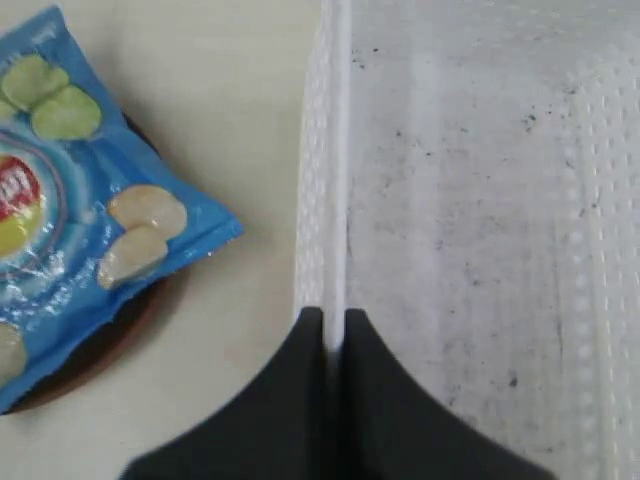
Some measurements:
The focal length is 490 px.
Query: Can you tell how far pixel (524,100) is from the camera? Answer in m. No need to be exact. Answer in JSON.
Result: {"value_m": 0.25}
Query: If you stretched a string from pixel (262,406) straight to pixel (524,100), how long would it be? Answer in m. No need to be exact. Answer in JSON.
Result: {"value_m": 0.23}
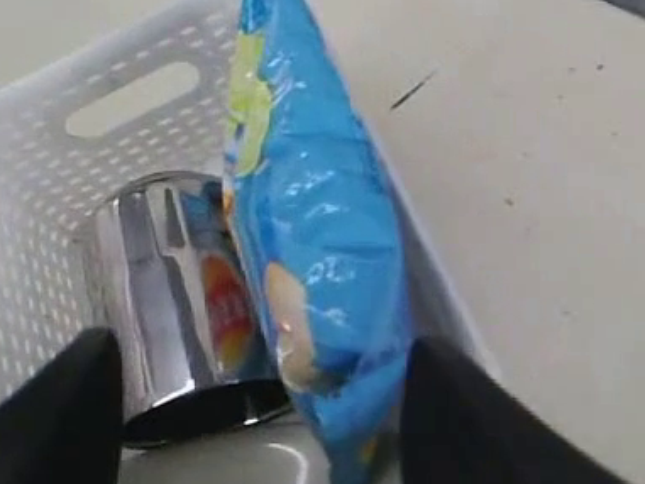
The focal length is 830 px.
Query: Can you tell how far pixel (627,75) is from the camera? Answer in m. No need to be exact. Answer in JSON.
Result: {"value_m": 0.31}
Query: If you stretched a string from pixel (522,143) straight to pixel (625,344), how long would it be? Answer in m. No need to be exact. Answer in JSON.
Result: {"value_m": 0.08}
